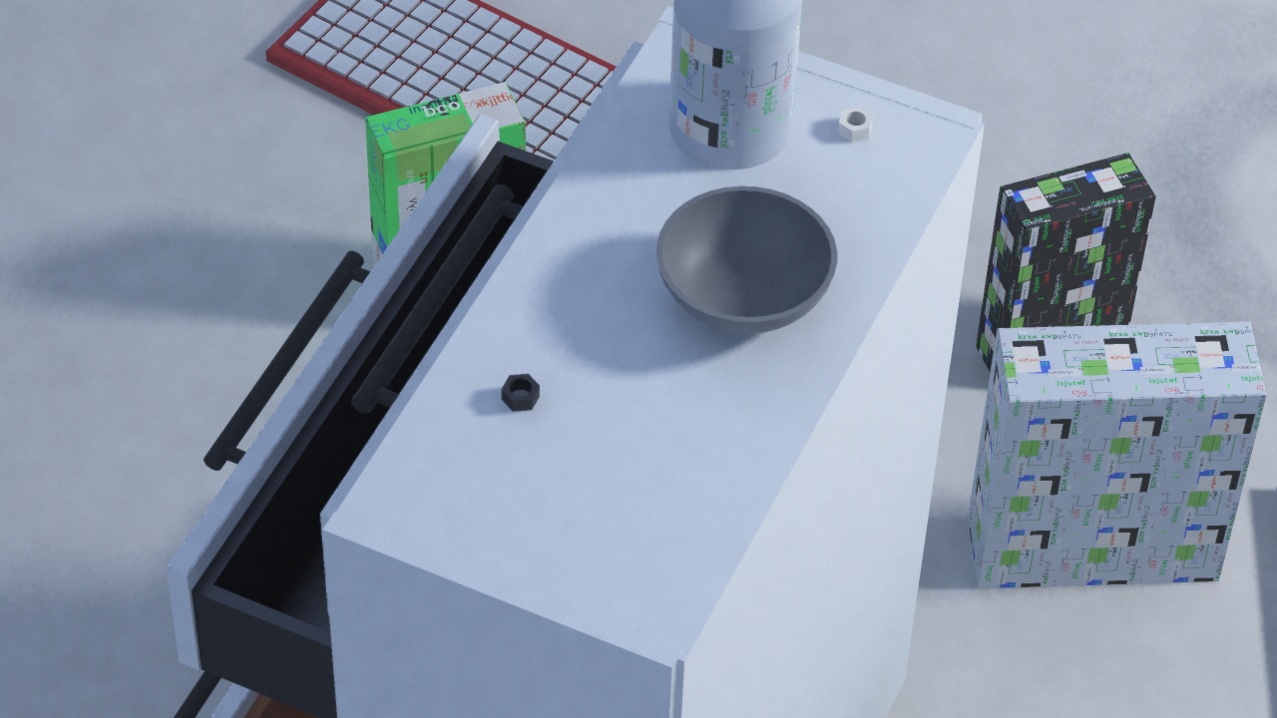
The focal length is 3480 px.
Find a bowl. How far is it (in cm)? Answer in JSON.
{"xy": [746, 258], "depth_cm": 172.3}
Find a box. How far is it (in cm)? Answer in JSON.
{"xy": [1113, 453], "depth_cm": 212.3}
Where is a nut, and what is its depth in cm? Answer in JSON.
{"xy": [857, 118], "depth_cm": 178.7}
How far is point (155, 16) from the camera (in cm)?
253.9
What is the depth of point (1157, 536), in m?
2.191
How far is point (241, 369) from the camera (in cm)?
232.8
